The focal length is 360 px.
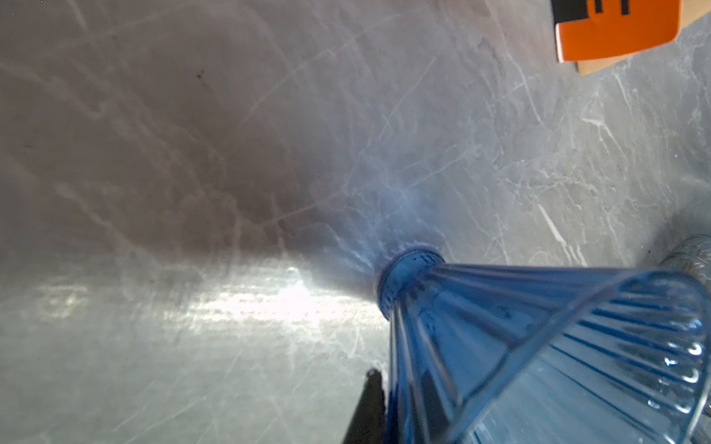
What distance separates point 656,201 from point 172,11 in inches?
9.51

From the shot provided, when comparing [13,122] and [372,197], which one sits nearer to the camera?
[13,122]

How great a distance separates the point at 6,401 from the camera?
113 millimetres

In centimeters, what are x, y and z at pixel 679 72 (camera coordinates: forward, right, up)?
(16.2, 16.6, 7.1)

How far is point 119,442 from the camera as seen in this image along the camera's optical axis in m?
0.129

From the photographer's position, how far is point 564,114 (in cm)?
14.5

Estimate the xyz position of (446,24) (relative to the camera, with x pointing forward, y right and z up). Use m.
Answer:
(0.114, 0.030, 0.062)

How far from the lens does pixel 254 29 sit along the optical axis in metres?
0.099

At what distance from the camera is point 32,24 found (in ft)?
0.282

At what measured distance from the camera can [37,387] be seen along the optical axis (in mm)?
115

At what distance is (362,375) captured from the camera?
0.155 m

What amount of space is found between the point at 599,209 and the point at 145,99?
0.640ft

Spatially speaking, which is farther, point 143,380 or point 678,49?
point 678,49

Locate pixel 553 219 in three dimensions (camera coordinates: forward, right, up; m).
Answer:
(0.164, 0.095, 0.001)

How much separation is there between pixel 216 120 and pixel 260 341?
0.070 meters

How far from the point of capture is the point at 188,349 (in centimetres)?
12.5

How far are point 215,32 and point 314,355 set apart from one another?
0.345 ft

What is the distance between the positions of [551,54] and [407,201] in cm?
8.1

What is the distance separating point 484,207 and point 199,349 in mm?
112

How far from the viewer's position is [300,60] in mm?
105

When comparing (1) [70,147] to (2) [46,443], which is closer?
(1) [70,147]

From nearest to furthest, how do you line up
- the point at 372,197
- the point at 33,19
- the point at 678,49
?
the point at 33,19 → the point at 372,197 → the point at 678,49

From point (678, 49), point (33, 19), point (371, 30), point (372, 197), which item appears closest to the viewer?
point (33, 19)
